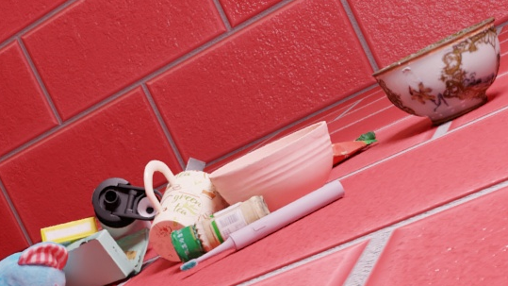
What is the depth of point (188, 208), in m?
0.99
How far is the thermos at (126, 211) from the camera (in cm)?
121.4
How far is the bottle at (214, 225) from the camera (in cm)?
94.1
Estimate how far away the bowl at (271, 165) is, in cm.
100.4
